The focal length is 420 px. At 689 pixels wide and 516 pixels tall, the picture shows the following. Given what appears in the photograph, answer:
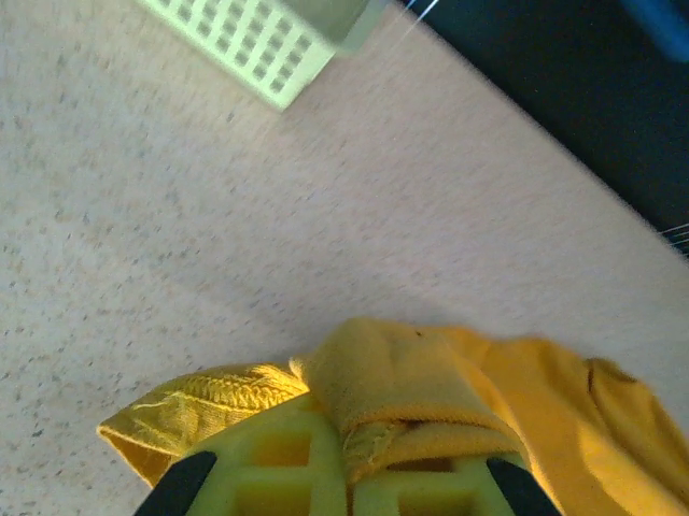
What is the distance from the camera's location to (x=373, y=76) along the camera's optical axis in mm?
390

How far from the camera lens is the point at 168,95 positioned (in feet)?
0.920

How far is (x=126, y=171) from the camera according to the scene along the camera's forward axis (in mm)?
253

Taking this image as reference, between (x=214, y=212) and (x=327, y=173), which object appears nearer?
(x=214, y=212)

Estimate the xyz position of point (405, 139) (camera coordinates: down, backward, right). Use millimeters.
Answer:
(-110, -390, 57)

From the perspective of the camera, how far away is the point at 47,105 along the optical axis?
24.0 centimetres

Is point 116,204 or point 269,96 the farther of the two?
point 269,96

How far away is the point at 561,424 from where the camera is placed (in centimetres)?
34.4

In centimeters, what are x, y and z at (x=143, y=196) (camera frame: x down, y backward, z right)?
(-3.7, -25.5, -12.3)

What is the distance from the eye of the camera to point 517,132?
494 mm

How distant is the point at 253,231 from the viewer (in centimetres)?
28.6

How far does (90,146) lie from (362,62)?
0.810 ft

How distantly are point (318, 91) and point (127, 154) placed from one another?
16.3cm

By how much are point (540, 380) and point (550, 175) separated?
0.258m

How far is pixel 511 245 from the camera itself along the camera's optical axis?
43.0cm

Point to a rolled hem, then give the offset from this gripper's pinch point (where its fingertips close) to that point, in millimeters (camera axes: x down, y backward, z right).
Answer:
(408, 399), offset (-9, 20, 10)

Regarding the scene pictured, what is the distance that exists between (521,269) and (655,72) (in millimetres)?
259
